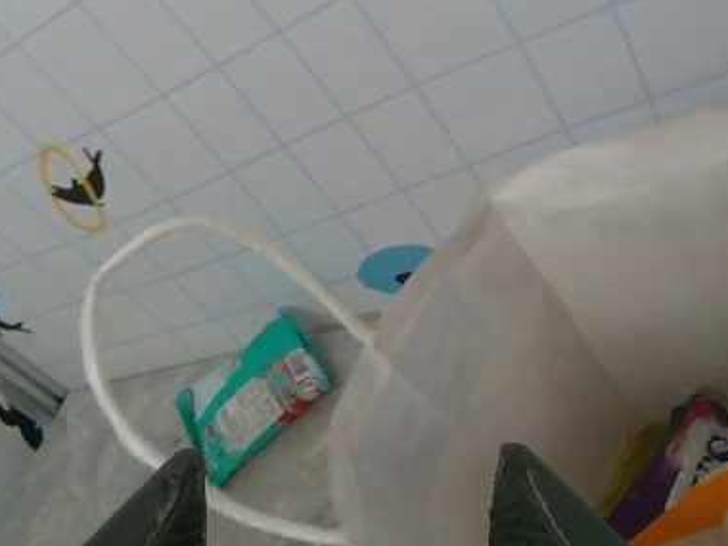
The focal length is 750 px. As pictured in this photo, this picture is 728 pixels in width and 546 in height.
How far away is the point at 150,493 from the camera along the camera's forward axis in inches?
3.14

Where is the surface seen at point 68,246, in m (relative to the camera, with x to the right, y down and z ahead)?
(-0.304, -0.028, 0.757)

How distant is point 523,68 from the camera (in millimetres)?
499

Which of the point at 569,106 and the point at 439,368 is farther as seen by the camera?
the point at 569,106

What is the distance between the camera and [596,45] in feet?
1.561

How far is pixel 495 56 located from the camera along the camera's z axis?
0.497m

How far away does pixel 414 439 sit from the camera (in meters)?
0.264

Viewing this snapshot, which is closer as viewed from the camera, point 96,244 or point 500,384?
point 500,384

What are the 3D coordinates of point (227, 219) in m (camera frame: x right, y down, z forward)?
(-0.123, -0.049, 0.670)

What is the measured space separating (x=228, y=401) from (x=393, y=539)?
473 millimetres

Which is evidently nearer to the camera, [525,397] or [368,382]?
[368,382]

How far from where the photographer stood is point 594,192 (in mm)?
268

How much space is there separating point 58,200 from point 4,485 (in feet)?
1.421

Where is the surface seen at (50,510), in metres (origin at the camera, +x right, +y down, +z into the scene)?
(-0.334, 0.252, 0.804)

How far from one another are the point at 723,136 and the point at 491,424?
0.132 metres

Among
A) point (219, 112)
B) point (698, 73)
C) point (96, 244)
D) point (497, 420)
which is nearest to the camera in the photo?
point (497, 420)

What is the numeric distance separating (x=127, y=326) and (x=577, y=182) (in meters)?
0.681

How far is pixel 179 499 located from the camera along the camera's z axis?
81 millimetres

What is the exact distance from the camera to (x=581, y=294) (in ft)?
1.037

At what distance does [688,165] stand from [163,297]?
62.7 centimetres

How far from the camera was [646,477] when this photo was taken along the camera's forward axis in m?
0.324

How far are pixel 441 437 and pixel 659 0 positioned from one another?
1.045ft

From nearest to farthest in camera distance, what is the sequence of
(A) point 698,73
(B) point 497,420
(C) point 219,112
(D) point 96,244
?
1. (B) point 497,420
2. (A) point 698,73
3. (C) point 219,112
4. (D) point 96,244
